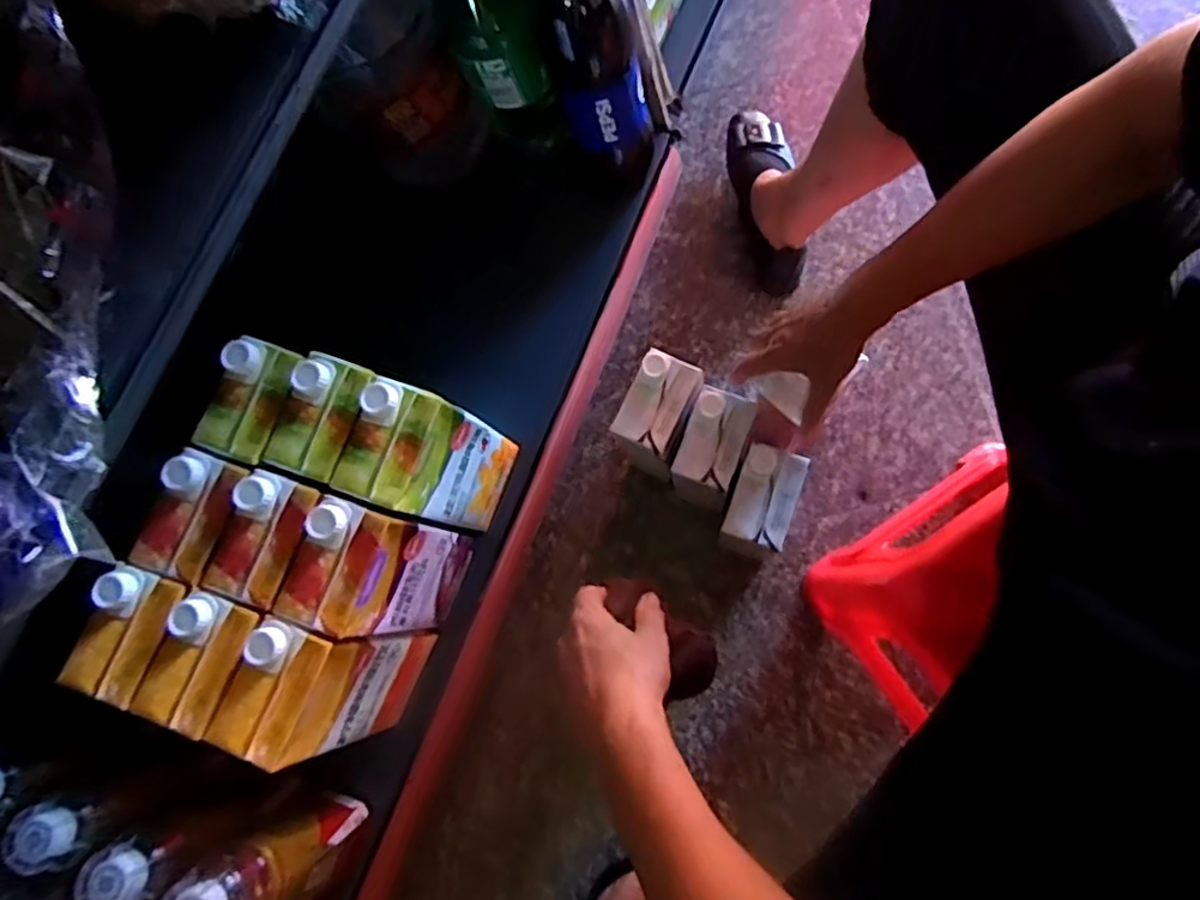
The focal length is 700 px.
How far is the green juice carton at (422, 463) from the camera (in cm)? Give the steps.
Edge pixels: (349, 430), (505, 484)
Real size ≈ 14.3 cm
Size in pixels = √((505 − 349)² + (484 − 430)²) = 165 px
Distance = focal length × real size ÷ size in pixels = 700 × 14.3 ÷ 165 = 60.7 cm
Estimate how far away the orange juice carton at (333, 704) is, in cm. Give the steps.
Edge pixels: (203, 739), (436, 636)
Real size ≈ 20.8 cm
Size in pixels = √((436 − 203)² + (739 − 636)²) = 255 px
Distance = focal length × real size ÷ size in pixels = 700 × 20.8 ÷ 255 = 57.1 cm
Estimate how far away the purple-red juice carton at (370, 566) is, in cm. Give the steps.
Edge pixels: (297, 547), (450, 604)
Real size ≈ 13.9 cm
Size in pixels = √((450 − 297)² + (604 − 547)²) = 163 px
Distance = focal length × real size ÷ size in pixels = 700 × 13.9 ÷ 163 = 59.7 cm
